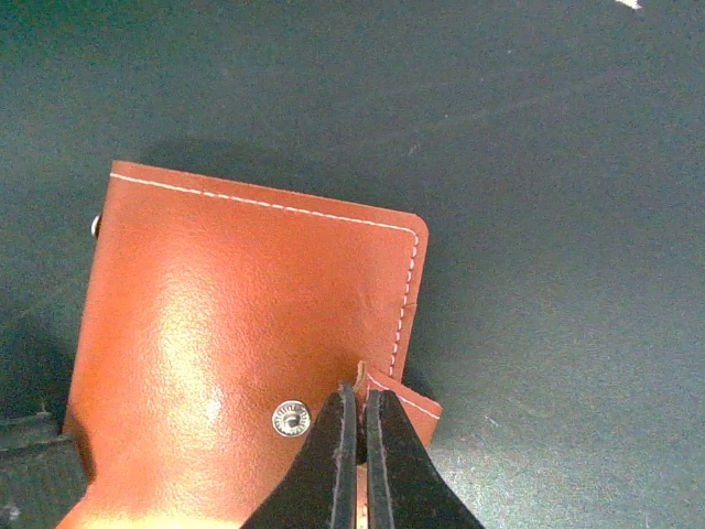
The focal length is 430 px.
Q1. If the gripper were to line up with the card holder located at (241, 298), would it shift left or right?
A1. For the card holder located at (241, 298), it's left.

